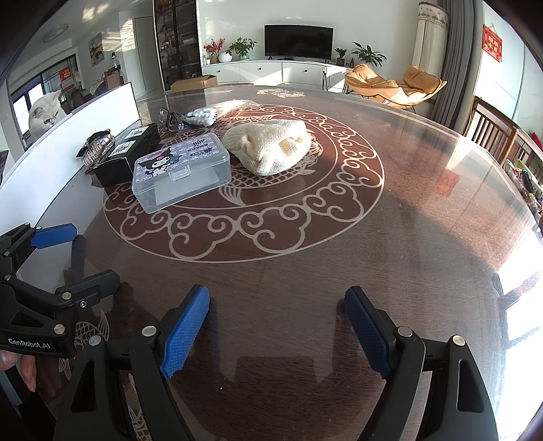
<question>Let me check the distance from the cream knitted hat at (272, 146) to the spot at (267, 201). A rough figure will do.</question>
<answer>about 5cm</answer>
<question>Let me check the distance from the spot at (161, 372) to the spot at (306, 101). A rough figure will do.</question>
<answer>about 45cm</answer>
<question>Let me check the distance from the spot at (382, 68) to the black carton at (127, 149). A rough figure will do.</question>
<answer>about 291cm</answer>
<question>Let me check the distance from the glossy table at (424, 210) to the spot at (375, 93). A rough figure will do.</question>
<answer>about 163cm</answer>
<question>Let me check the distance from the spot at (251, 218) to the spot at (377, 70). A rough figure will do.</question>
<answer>about 290cm</answer>
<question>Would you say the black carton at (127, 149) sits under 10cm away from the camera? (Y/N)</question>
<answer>N</answer>
